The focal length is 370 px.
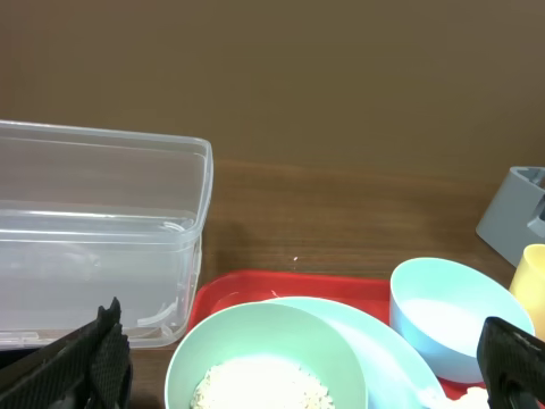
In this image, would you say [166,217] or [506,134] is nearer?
[166,217]

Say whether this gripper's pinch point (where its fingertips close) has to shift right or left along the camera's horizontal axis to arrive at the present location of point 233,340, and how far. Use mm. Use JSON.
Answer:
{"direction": "left", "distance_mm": 34}

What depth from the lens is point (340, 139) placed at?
24.45 inches

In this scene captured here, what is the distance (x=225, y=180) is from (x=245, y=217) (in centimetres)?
10.0

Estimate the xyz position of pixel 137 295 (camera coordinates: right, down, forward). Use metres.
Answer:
(-0.096, 0.066, 0.274)

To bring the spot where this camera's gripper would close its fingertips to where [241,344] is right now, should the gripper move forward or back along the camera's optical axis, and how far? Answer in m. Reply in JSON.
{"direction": "forward", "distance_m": 0.175}

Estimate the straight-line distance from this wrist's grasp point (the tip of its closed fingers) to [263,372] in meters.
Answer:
0.19

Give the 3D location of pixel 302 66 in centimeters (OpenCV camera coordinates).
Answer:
(4.7, -21.0, 55.9)

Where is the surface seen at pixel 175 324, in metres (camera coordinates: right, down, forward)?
(-0.073, 0.091, 0.287)

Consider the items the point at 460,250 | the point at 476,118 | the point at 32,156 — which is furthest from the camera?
the point at 476,118

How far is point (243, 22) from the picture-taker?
525 mm

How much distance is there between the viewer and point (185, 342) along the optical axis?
0.766 ft

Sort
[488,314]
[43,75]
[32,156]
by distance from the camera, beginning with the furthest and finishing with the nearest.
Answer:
[43,75], [32,156], [488,314]

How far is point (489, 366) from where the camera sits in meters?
0.09

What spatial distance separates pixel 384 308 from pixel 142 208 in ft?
0.90

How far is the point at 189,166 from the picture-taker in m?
0.39

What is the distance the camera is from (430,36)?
0.55m

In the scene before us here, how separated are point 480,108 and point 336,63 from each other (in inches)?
10.68

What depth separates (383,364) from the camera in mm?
288

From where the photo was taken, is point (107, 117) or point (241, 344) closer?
point (241, 344)

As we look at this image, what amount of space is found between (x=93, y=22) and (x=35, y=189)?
25.9cm

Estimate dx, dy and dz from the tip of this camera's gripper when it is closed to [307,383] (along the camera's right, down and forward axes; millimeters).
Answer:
(18, 93, 164)

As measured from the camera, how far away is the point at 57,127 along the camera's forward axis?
366 millimetres

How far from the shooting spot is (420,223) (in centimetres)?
50.3

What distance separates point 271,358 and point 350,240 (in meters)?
0.21

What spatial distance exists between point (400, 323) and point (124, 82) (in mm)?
496

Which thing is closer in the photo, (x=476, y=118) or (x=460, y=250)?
(x=460, y=250)
